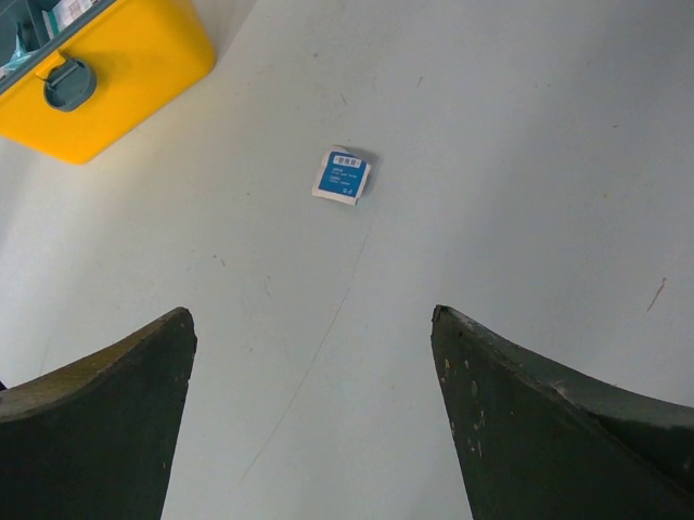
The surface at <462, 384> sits 121 millimetres from the camera.
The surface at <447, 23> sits 405 millimetres from the camera.
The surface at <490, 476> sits 103 millimetres from the camera.
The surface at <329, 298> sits 390 millimetres from the camera.
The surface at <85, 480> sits 75 millimetres from the camera.
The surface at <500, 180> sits 369 millimetres from the camera.
